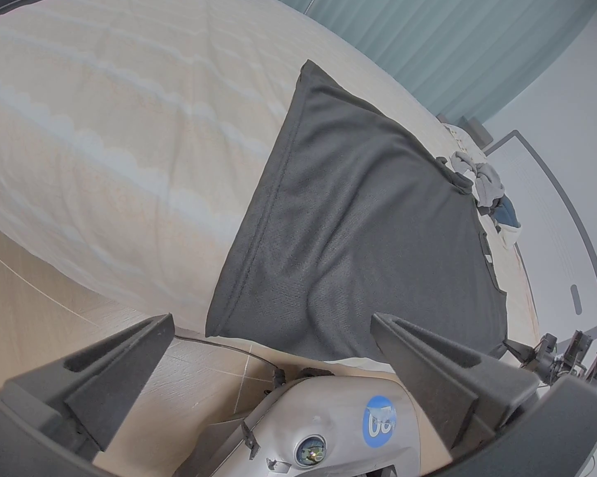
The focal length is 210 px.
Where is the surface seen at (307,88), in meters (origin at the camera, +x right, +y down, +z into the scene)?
(0.017, -0.204, 0.251)

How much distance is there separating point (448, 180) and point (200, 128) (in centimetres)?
54.6

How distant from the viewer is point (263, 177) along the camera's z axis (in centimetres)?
15.5

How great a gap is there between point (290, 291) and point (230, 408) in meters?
0.49

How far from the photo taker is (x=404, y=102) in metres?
0.70

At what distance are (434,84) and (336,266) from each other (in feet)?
6.22

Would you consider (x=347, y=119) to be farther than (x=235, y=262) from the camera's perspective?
Yes

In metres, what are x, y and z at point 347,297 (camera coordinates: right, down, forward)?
(0.037, 0.044, 0.159)

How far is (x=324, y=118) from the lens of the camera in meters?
0.24

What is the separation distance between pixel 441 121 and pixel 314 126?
1.88 metres

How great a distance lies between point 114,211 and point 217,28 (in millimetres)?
350

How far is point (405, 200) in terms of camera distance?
266mm

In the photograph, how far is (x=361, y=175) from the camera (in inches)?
8.77

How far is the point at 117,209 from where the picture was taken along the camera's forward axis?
101 mm

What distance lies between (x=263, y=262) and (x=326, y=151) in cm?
13.3

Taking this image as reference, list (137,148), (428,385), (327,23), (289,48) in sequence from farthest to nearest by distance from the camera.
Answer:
(327,23), (289,48), (137,148), (428,385)

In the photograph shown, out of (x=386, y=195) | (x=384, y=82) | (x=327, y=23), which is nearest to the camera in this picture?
(x=386, y=195)

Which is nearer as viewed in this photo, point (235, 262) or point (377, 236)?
point (235, 262)

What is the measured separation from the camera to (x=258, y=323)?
140 millimetres

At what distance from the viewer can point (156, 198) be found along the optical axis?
0.360 ft

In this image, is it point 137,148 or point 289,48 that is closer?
point 137,148

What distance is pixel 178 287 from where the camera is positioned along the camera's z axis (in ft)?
0.44

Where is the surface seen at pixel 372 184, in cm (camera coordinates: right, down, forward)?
(8.3, -5.9, 23.1)
